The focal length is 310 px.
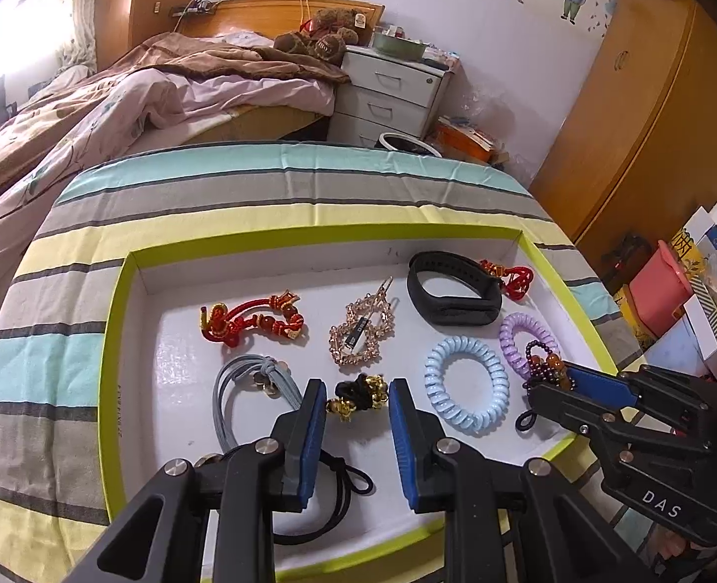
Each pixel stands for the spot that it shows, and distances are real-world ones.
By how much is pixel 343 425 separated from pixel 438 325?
84mm

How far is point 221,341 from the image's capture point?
0.130 meters

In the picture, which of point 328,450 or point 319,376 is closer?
point 328,450

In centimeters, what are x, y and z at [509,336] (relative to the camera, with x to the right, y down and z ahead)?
(9.9, 2.8, 18.0)

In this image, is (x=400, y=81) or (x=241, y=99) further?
(x=400, y=81)

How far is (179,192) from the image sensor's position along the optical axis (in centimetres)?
21.2

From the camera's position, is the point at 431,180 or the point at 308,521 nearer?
the point at 308,521

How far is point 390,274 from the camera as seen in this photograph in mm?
196

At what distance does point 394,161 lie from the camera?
318 mm

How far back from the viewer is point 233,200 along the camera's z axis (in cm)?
21.8

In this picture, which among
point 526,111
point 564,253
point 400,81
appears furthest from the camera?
point 526,111

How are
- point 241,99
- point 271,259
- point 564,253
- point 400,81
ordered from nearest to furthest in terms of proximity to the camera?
point 271,259, point 564,253, point 241,99, point 400,81

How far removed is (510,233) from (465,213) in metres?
0.068

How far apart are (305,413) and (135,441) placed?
82 mm

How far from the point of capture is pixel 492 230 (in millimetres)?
216

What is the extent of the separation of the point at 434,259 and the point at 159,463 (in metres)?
0.198

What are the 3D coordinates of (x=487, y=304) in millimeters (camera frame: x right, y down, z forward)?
(78, 7, 172)

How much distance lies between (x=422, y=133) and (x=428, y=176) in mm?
957

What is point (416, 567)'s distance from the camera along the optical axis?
9.0 cm

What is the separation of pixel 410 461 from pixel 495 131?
1.670 metres

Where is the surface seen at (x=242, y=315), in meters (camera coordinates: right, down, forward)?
(-0.062, 0.012, 0.153)

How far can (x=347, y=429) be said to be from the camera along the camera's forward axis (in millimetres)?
127

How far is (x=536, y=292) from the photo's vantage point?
0.217 metres
